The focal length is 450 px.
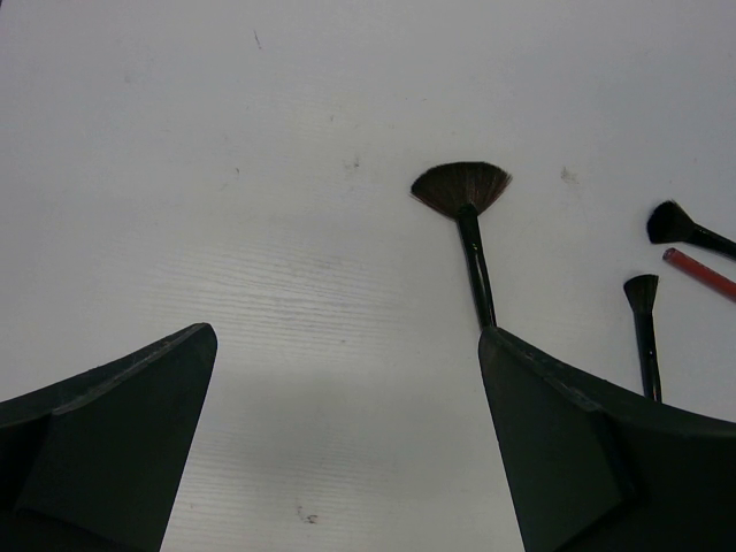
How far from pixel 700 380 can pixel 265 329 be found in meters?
0.379

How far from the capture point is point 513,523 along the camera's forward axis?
1.137ft

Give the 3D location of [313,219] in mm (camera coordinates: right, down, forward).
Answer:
(-40, -50, 354)

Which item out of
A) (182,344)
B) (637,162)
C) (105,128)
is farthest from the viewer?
(637,162)

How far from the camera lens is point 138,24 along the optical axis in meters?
0.354

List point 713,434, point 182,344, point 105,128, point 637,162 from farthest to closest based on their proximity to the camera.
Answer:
point 637,162
point 105,128
point 182,344
point 713,434

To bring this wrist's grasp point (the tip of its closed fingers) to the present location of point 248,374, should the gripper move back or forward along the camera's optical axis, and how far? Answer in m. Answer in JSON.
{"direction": "forward", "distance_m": 0.180}

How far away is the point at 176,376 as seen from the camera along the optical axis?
12.1 centimetres

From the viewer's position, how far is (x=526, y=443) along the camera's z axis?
10.8 cm

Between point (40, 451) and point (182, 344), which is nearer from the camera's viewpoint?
point (40, 451)

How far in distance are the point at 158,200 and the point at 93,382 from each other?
0.903 feet

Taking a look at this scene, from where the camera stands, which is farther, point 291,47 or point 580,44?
point 580,44

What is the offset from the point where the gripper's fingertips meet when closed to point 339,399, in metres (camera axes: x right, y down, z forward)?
(-0.012, 0.071, 0.188)

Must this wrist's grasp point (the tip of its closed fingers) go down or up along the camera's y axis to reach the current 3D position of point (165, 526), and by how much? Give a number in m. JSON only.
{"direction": "down", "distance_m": 0.046}

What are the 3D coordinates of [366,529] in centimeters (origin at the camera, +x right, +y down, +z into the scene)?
(0.2, 18.1, 32.7)

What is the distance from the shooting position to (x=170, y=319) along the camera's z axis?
1.069 ft

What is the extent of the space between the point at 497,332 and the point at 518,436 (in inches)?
1.30

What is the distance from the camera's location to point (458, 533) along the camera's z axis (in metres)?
0.338

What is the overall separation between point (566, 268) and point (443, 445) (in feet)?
0.600

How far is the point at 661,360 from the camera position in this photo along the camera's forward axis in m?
0.388

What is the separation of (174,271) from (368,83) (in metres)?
0.222

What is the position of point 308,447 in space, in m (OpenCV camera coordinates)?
(-0.040, 0.121, 0.329)

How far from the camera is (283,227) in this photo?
350 millimetres

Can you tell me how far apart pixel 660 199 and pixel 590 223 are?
8.0 centimetres

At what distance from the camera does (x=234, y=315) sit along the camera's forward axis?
1.094 feet

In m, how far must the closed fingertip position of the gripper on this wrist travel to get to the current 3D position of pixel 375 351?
0.202
